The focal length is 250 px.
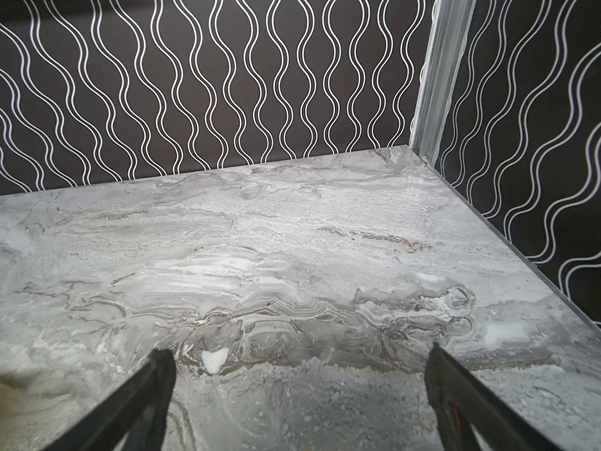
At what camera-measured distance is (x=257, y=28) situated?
364 mm

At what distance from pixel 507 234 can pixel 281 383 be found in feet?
1.133

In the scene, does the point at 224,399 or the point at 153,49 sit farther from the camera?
the point at 153,49

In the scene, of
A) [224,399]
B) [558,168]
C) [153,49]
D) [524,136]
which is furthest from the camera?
[153,49]

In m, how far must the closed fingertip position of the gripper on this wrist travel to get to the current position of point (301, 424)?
0.104

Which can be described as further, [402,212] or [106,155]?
[106,155]

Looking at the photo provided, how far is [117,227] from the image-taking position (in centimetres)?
33.7

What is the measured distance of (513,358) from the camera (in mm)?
185

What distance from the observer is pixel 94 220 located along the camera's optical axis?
352 mm

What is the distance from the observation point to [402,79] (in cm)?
41.6

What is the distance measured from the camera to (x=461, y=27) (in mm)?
360

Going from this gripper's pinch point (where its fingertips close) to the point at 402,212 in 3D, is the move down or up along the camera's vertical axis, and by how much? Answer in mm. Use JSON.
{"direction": "up", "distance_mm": 64}

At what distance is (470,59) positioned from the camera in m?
0.359

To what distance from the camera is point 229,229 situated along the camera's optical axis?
316 millimetres

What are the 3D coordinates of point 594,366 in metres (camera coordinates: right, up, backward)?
(0.207, -0.092, -0.178)

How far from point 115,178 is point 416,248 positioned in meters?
0.521

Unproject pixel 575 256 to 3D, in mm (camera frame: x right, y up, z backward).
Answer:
(283, -30, -257)

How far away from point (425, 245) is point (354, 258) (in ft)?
0.257

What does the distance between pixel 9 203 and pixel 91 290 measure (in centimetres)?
30.3

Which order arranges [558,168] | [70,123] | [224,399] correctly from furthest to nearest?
1. [70,123]
2. [558,168]
3. [224,399]

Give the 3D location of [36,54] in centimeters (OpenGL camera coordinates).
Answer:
(-38.0, 23.1, -35.9)

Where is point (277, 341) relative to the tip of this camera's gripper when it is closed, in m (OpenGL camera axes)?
(-0.018, -0.041, -0.114)

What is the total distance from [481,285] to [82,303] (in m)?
0.382

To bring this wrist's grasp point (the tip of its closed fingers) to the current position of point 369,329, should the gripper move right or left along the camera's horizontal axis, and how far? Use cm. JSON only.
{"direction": "right", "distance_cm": 5.8}

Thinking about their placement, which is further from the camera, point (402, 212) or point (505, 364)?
point (402, 212)

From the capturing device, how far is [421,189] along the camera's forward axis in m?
0.344

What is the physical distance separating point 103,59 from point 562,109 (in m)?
0.580
